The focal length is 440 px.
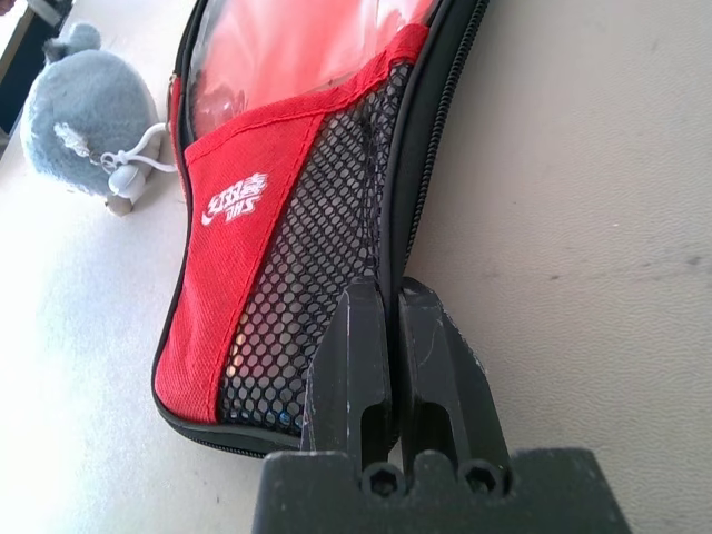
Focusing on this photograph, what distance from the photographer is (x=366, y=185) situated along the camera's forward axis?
0.425ft

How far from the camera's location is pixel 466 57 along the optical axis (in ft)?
0.449

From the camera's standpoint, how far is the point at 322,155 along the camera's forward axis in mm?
144

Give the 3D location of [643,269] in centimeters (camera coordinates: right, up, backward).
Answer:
(6.7, -0.1, -9.9)

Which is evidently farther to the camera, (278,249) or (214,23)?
(214,23)

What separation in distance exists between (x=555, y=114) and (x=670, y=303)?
0.060m

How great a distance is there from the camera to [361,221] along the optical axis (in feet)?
0.416

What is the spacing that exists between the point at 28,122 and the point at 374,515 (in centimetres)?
28.8

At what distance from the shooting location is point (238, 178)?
0.163m

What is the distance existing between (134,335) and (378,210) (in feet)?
0.562

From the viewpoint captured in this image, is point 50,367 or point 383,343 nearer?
point 383,343

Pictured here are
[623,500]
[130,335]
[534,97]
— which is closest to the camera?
[623,500]

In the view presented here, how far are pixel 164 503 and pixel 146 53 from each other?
33.2 cm

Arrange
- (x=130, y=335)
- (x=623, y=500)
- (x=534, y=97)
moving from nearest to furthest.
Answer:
(x=623, y=500) < (x=534, y=97) < (x=130, y=335)

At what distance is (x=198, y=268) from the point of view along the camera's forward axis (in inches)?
6.31

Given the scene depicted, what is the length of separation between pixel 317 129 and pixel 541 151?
2.81 inches

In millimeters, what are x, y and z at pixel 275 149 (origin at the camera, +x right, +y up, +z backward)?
(-26, 42, -157)

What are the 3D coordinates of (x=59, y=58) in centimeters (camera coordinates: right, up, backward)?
(-17.9, 12.9, -26.9)

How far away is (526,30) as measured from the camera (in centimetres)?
13.7

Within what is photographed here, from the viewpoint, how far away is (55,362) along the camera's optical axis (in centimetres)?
28.4

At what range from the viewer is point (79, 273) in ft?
0.990

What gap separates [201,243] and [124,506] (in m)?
0.125

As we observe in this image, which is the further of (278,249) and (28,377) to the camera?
(28,377)
